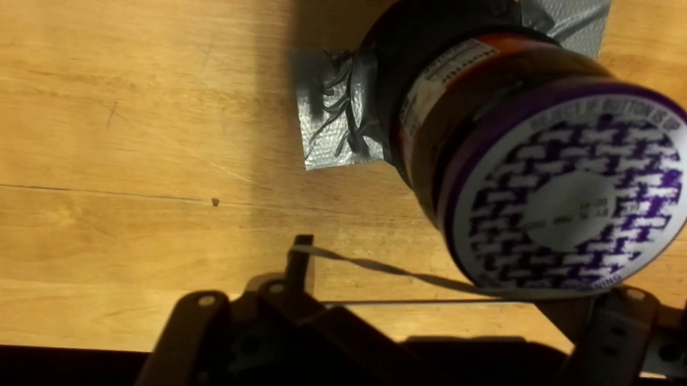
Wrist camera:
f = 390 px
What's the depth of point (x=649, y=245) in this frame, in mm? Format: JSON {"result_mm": 109}
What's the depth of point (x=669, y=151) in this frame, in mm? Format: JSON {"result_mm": 94}
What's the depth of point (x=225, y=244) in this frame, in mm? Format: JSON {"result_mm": 274}
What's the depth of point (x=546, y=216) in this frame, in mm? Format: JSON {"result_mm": 104}
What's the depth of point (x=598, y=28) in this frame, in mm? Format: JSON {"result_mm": 208}
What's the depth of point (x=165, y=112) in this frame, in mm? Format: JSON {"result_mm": 226}
